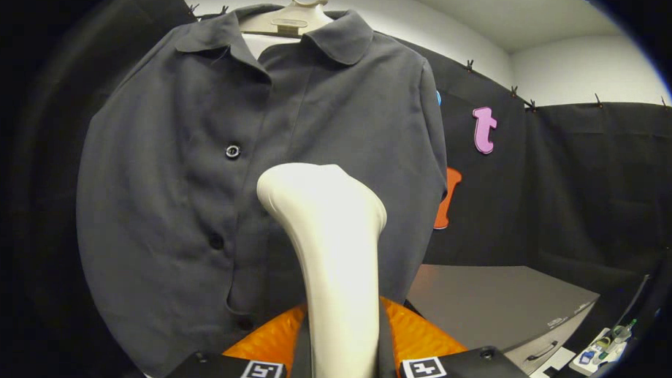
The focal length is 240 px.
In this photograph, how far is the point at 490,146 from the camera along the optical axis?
114.5 cm

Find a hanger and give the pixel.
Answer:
(296, 14)

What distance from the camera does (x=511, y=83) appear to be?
4.785 ft

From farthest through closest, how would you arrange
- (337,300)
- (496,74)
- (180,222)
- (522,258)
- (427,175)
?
(496,74)
(522,258)
(427,175)
(180,222)
(337,300)

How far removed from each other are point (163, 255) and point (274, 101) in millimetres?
236

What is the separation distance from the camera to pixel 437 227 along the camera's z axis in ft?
3.653

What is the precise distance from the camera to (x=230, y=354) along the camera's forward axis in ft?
0.214

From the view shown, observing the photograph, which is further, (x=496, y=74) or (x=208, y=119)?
(x=496, y=74)

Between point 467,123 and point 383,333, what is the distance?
1340 millimetres

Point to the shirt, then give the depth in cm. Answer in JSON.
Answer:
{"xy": [186, 208], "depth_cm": 21.9}

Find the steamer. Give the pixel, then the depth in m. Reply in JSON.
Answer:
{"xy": [334, 259], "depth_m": 0.108}

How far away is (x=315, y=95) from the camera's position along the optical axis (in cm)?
24.8

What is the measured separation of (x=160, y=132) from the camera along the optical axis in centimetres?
20.8

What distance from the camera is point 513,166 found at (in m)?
1.181

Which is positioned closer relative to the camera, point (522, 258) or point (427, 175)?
point (427, 175)

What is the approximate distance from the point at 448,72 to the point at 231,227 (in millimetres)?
1416

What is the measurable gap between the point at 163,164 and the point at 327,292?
0.782ft

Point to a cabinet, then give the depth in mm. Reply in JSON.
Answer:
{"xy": [500, 303], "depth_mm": 317}

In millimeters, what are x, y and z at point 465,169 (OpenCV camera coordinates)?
(693, -127, 1123)

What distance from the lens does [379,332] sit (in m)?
0.091

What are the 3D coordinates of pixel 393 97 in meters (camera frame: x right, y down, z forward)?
(0.071, -0.133, 0.270)
